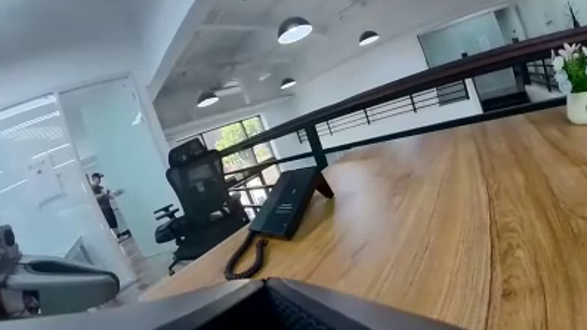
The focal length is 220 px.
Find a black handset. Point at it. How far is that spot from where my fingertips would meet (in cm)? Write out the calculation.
Where the fingertips would meet: pixel (253, 273), depth ~ 10.7 cm
Black handset: pixel (281, 213), depth ~ 48.1 cm
Ahead = object depth - fingertip depth = 48.1 - 10.7 = 37.4 cm
Right of the fingertips ~ 3.7 cm
Down from the fingertips ~ 4.6 cm
Straight-line distance = sqrt(ahead**2 + right**2 + down**2) = sqrt(37.4**2 + 3.7**2 + 4.6**2) = 37.9 cm
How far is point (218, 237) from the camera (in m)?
1.52
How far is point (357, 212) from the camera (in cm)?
44.5
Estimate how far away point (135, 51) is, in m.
2.53
